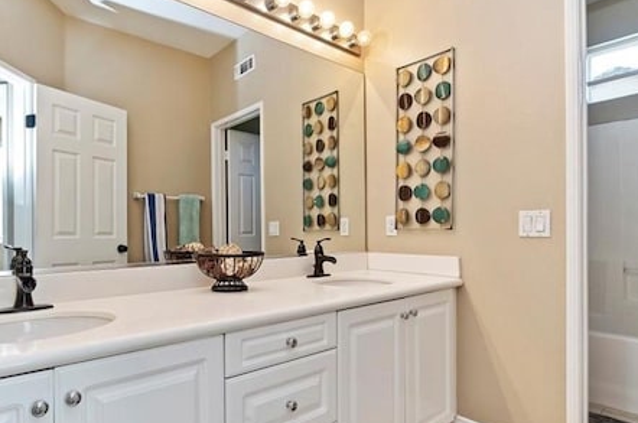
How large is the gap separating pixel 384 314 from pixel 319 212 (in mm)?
807

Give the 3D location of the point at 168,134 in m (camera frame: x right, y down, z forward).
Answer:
(-0.62, -0.31, 1.60)

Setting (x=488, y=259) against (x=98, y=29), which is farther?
(x=488, y=259)

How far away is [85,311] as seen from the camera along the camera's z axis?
3.60ft

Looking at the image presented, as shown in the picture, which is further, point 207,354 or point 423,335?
point 423,335

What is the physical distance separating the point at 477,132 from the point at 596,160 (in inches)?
55.9

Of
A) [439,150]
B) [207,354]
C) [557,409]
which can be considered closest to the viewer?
[207,354]

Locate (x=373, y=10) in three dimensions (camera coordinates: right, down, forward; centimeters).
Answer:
(29, -116, 251)

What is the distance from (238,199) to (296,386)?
3.02 ft

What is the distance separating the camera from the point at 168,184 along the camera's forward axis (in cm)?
158

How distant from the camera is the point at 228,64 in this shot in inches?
71.5

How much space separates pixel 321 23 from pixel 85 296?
1.83m

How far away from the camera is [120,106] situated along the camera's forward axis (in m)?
1.47

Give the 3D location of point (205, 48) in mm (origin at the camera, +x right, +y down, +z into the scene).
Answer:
(-502, -700, 1752)

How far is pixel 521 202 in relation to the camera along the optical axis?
1882 mm

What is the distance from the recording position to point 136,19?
1.55 metres

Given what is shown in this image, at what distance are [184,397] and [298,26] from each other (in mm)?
1919

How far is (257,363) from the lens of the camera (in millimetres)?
1107

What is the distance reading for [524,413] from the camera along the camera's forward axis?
184cm

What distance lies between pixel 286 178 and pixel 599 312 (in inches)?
87.5

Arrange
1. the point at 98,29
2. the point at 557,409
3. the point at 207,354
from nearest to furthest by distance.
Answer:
the point at 207,354
the point at 98,29
the point at 557,409

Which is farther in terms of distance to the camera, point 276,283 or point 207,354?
point 276,283

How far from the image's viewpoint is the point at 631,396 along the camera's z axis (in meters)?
2.43
